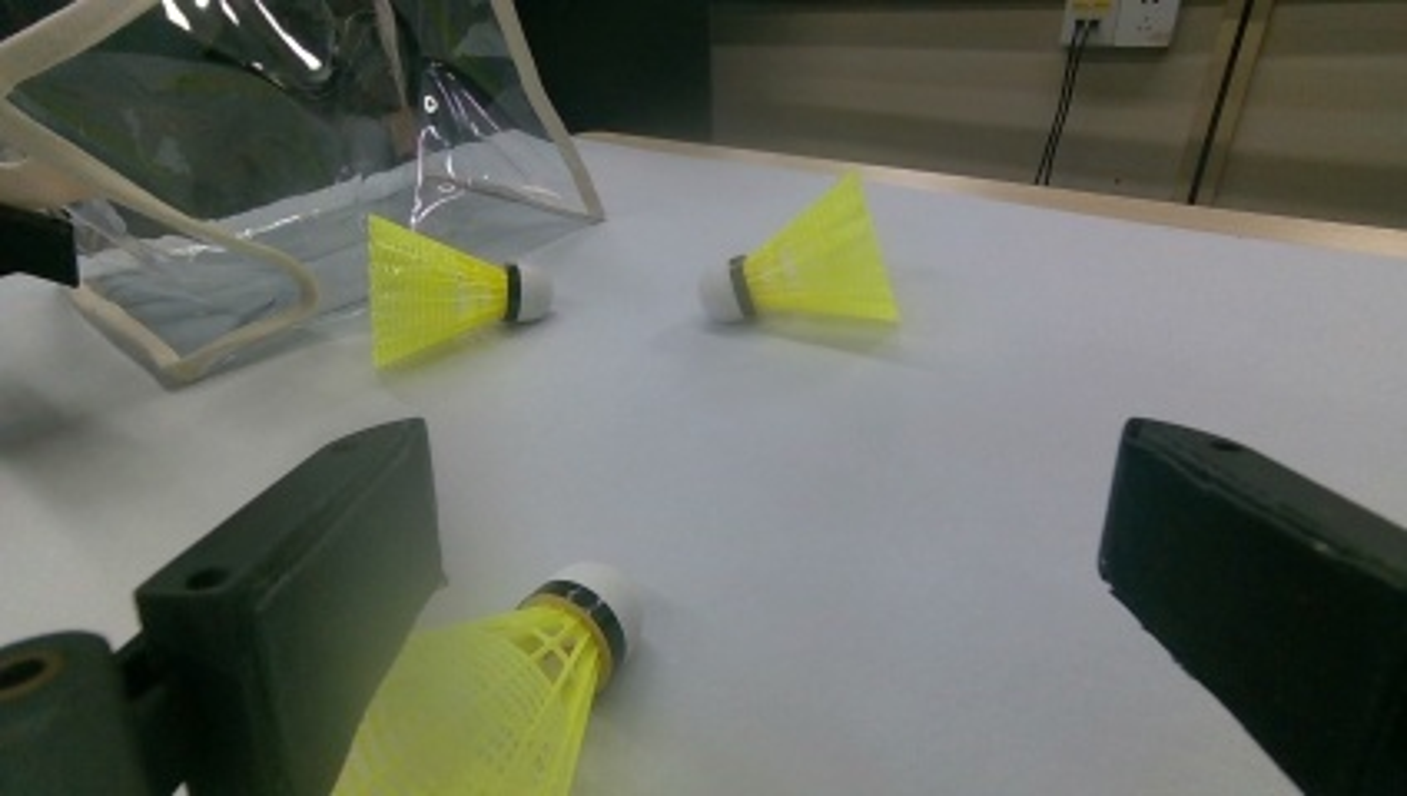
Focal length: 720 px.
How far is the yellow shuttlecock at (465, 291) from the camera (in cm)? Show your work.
Actual span ~ 7.5 cm
Endpoints: (370, 291), (549, 291)
Apparent span = 549 - 370 = 179 px
Distance = focal length * actual span / apparent span = 720 * 7.5 / 179 = 30.2 cm
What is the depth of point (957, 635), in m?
0.17
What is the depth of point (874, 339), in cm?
29.5
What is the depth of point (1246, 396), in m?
0.24
